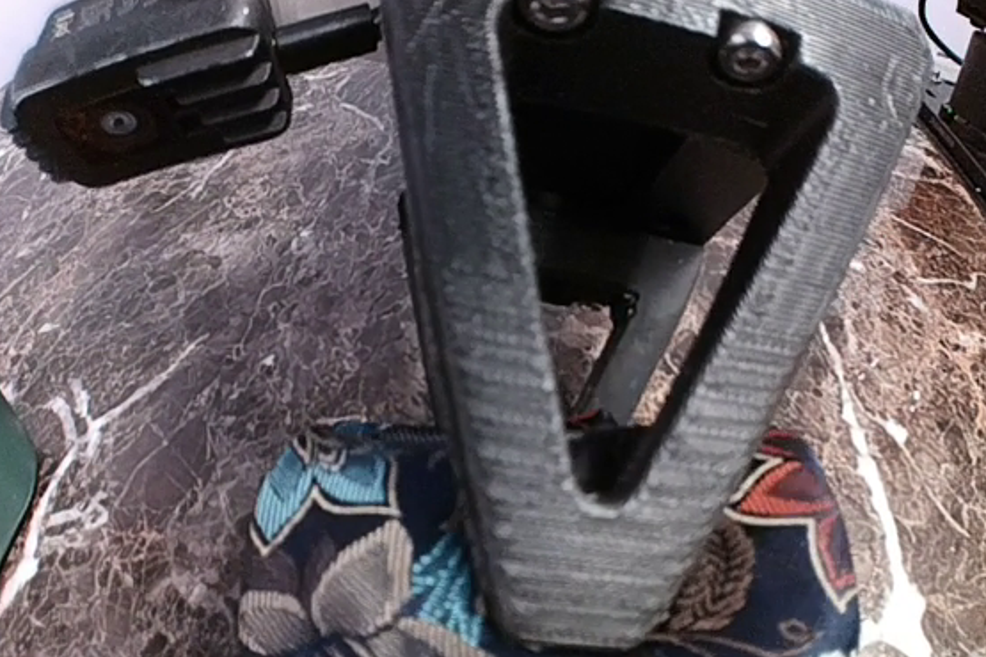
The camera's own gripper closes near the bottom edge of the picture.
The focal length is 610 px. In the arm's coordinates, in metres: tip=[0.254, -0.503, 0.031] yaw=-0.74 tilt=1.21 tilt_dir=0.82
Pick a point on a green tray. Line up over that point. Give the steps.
Green tray: pixel (2, 448)
Going straight down, the gripper lands at: (541, 645)
Gap right in the picture ≈ -0.135 m
Gap up in the picture ≈ 0.030 m
Picture right, in the arm's axes = (cos(yaw), sin(yaw)) = (cos(-0.74), sin(-0.74)) = (0.738, -0.674)
Picture up, in the arm's axes = (-sin(yaw), cos(yaw)) = (0.674, 0.738)
Move = gap right × picture right + gap up × picture up = -0.135 × (0.738, -0.674) + 0.030 × (0.674, 0.738) = (-0.079, 0.113) m
Target = tip + move = (0.254, -0.503) + (-0.079, 0.113) = (0.175, -0.390) m
Length of the move = √((-0.079)² + 0.113²) = 0.138 m
Lined up before the move (within 0.02 m)? 0.138 ≥ 0.02, so no
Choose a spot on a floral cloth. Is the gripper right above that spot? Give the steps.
Floral cloth: pixel (373, 649)
Going straight down, the gripper lands at: (541, 645)
Gap right in the picture ≈ -0.017 m
Gap up in the picture ≈ -0.014 m
Picture right, in the arm's axes = (cos(yaw), sin(yaw)) = (cos(-0.74), sin(-0.74)) = (0.738, -0.674)
Picture up, in the arm's axes = (-sin(yaw), cos(yaw)) = (0.674, 0.738)
Move = gap right × picture right + gap up × picture up = -0.017 × (0.738, -0.674) + (-0.014) × (0.674, 0.738) = (-0.022, 0.001) m
Target = tip + move = (0.254, -0.503) + (-0.022, 0.001) = (0.232, -0.502) m
Length of the move = √((-0.022)² + 0.001²) = 0.022 m
Lined up (within 0.02 m)? 0.022 ≥ 0.02, so no
